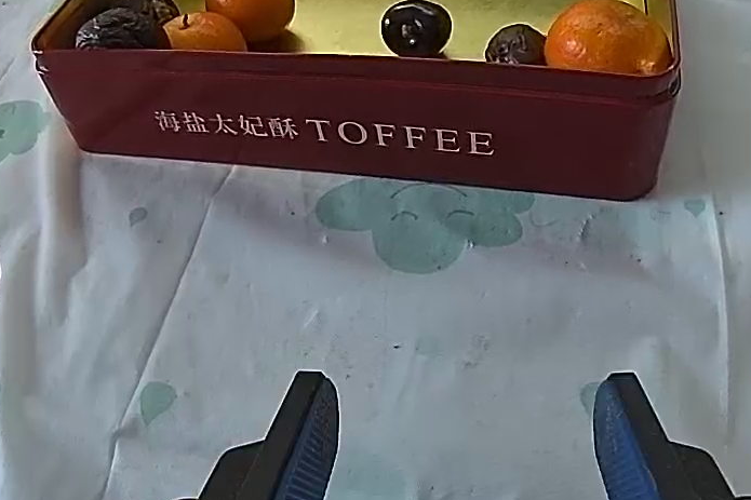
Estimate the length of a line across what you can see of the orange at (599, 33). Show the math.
Actual size ~ 3.9 cm
Edges: (549, 29), (668, 40)
Size in the image = sqrt((668 - 549)**2 + (40 - 29)**2) = 120 px
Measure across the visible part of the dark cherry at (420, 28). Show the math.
Actual size ~ 2.7 cm
Edges: (380, 28), (451, 28)
Size in the image = 451 - 380 = 71 px
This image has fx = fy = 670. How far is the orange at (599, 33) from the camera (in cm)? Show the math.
Distance = focal length * actual size / size in the image = 670 * 3.9 / 120 = 21.8 cm
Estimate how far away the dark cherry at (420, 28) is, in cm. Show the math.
Distance = focal length * actual size / size in the image = 670 * 2.7 / 71 = 25.5 cm
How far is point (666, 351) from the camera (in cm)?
18.2
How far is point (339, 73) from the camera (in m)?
0.194
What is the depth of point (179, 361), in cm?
18.4
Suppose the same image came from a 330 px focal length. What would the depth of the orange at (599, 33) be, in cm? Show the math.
Distance = focal length * actual size / size in the image = 330 * 3.9 / 120 = 10.7 cm
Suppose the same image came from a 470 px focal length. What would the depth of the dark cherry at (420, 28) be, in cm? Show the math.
Distance = focal length * actual size / size in the image = 470 * 2.7 / 71 = 17.9 cm
